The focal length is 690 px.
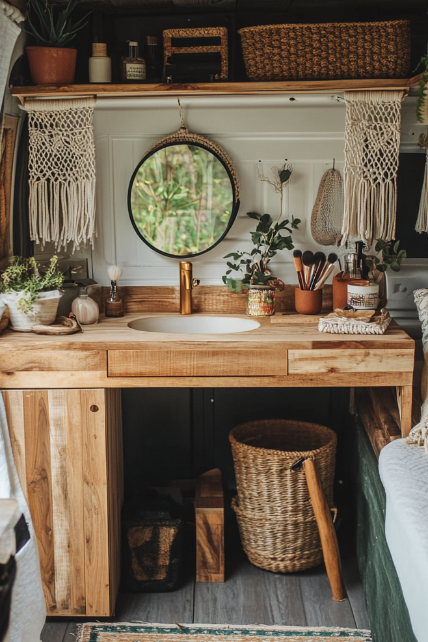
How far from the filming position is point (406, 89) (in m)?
2.60

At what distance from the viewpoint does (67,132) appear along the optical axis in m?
2.71

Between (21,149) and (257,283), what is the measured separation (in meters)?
1.09

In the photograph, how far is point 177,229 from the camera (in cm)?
288

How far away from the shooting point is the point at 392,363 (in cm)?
231

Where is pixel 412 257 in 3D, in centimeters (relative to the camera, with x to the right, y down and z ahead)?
(83, -26, 287)

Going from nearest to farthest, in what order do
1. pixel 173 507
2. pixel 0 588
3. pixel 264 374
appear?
pixel 0 588 < pixel 264 374 < pixel 173 507

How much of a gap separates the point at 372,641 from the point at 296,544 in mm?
464

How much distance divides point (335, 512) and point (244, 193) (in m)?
1.32

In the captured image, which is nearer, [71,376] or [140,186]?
[71,376]

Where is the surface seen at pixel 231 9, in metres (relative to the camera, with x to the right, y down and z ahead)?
(0.07, -1.25, 2.71)

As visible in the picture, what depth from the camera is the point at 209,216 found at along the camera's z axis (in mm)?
2863

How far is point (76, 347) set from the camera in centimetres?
231

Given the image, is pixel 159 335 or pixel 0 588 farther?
pixel 159 335

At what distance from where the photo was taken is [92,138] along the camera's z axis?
2708 millimetres

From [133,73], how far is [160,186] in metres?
0.46

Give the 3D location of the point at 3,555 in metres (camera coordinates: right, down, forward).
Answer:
(-0.38, 0.42, 1.26)

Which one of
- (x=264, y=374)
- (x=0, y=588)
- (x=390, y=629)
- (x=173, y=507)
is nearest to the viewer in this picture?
(x=0, y=588)

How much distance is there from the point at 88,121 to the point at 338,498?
1966mm

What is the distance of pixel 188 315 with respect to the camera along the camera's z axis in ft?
9.36

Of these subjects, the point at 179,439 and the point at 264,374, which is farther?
the point at 179,439

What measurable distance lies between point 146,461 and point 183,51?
1.74m

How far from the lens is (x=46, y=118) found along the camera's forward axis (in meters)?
2.69
